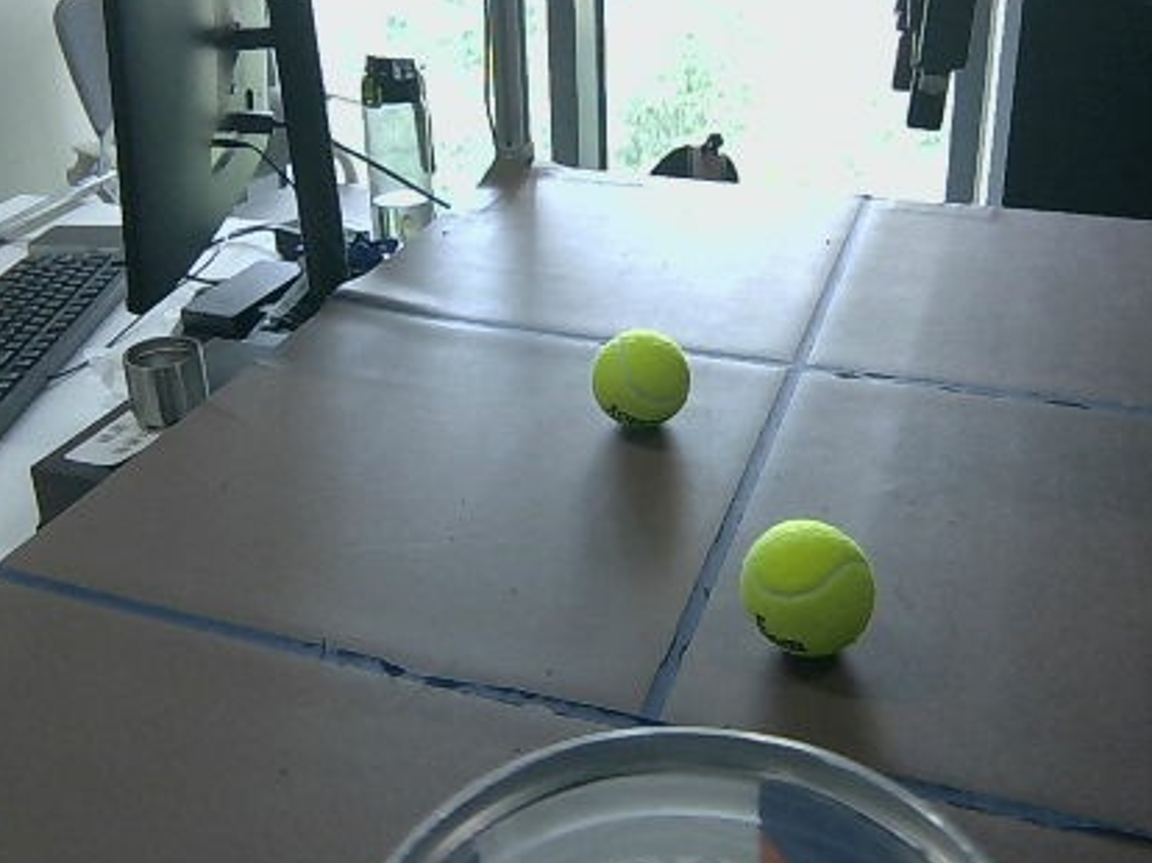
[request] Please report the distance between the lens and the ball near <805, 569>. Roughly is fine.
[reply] about 64 centimeters
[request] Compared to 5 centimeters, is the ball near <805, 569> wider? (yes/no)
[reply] yes
